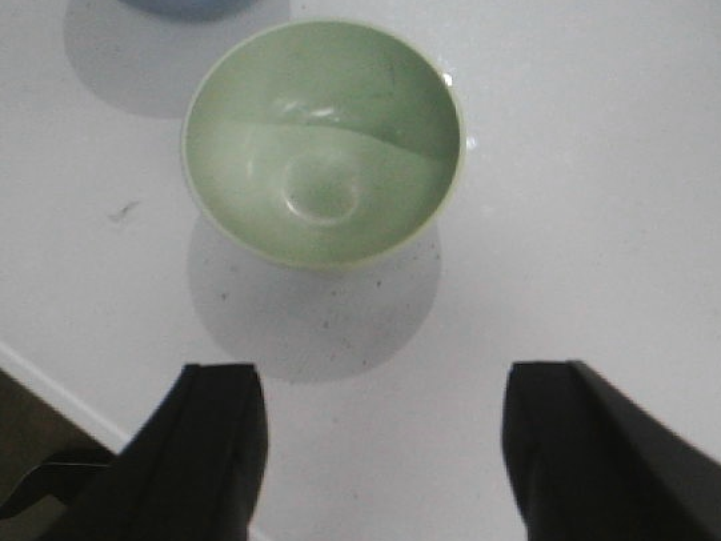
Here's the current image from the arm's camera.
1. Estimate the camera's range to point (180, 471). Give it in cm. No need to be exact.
It's roughly 9 centimetres from the lens.
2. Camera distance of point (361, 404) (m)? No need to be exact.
Close to 0.33 metres.
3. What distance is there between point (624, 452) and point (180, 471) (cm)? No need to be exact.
6 centimetres
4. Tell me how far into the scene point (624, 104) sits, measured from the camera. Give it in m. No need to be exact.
I'd estimate 0.38 metres.
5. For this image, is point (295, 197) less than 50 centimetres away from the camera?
yep
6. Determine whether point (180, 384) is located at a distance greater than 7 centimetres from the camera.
yep
